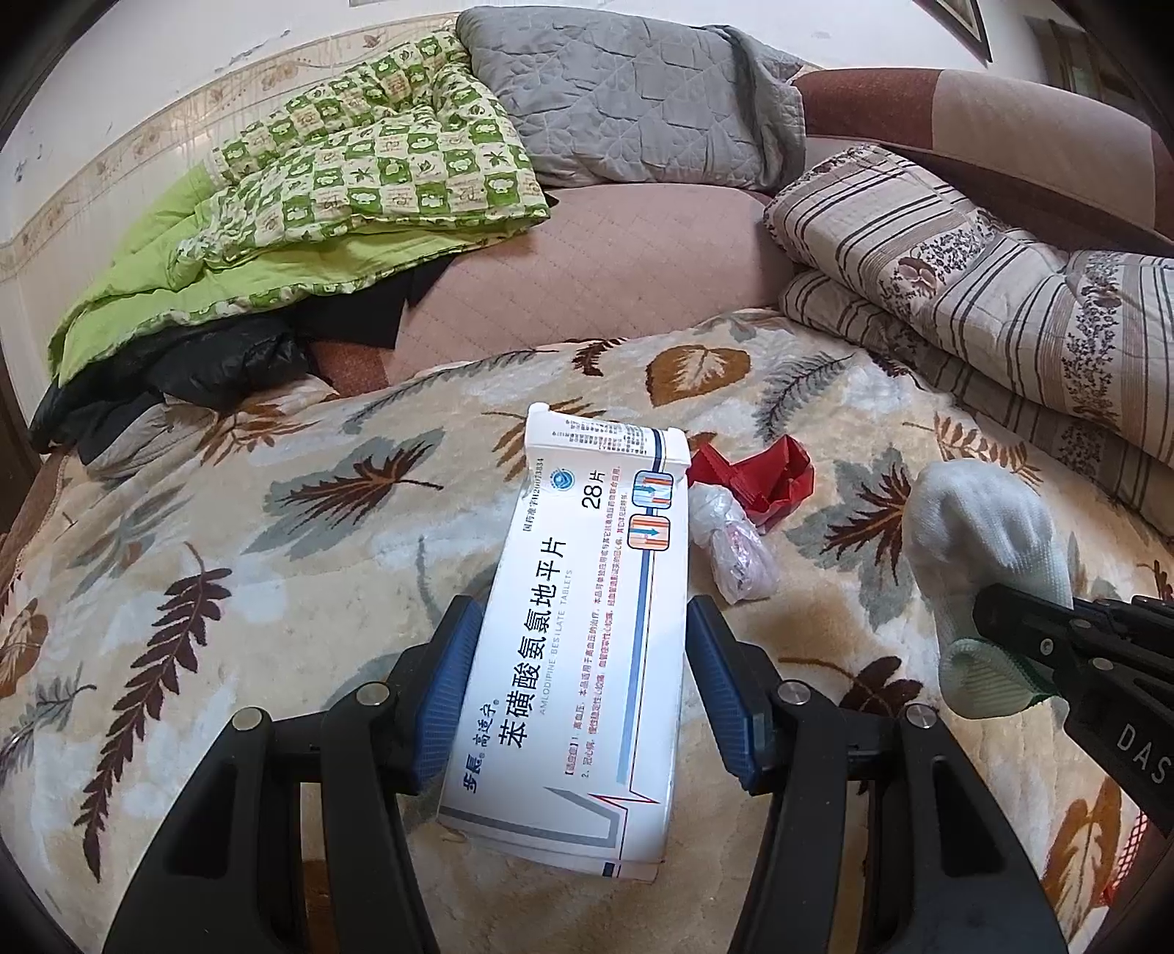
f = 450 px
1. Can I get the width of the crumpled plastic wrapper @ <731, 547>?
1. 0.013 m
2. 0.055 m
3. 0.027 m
3.
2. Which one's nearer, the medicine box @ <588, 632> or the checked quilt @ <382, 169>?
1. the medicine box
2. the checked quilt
1.
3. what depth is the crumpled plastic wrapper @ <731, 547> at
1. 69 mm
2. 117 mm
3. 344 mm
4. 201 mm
4.
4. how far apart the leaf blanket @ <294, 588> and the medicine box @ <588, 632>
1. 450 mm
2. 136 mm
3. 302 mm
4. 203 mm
4.
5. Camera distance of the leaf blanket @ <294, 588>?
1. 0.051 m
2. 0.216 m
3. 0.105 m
2.
